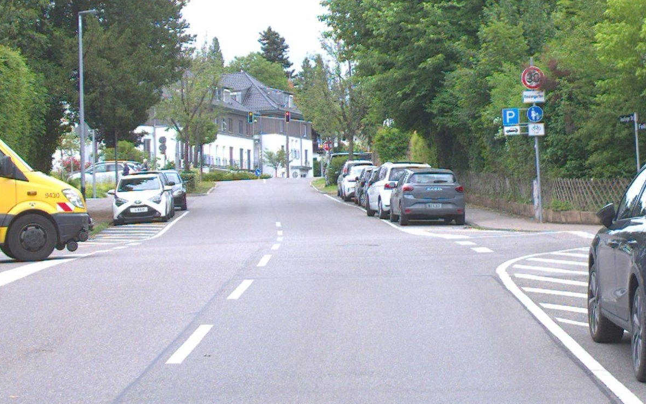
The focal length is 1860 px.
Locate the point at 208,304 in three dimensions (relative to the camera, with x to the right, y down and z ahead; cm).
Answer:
(-117, 104, 1905)

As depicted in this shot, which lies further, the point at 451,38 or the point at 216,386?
the point at 451,38

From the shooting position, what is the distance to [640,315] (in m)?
12.9

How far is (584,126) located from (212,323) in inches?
1242

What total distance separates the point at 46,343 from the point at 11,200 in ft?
48.0

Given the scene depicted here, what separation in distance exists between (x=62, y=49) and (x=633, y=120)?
76.1ft

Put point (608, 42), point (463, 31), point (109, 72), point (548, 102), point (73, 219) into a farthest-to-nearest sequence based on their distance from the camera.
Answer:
1. point (463, 31)
2. point (109, 72)
3. point (548, 102)
4. point (608, 42)
5. point (73, 219)

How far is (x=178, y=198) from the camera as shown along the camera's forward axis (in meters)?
55.5

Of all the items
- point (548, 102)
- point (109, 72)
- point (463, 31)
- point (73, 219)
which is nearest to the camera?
point (73, 219)

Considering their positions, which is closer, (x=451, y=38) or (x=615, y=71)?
(x=615, y=71)

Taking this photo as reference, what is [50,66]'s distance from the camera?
59.0m

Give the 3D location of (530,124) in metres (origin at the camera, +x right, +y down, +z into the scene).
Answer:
(5.43, -2.01, 48.61)

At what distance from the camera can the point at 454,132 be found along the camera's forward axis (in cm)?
7392

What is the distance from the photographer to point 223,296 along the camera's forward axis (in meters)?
19.8

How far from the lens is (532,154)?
53.4m

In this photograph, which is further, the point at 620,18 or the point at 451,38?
the point at 451,38

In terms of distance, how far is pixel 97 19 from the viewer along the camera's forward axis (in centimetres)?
5371

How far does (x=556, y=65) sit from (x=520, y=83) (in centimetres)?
397

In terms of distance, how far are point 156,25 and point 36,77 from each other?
11.1 m

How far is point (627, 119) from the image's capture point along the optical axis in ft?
153

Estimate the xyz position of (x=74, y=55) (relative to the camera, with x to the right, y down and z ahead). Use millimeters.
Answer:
(-8112, -4755, 61103)

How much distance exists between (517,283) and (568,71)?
27779mm

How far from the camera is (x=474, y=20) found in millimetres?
64308
